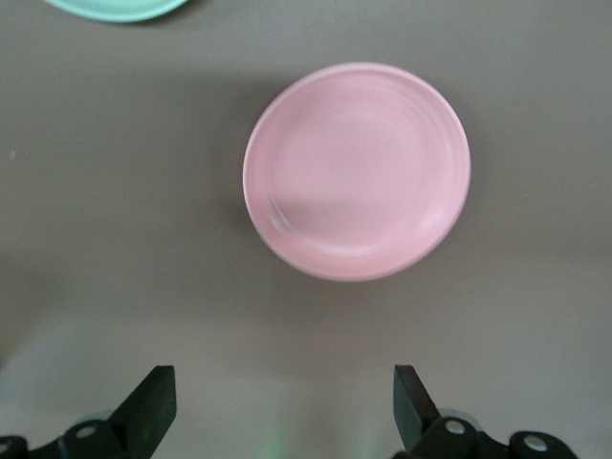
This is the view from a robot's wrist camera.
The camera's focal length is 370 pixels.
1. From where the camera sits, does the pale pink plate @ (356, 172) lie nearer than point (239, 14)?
No
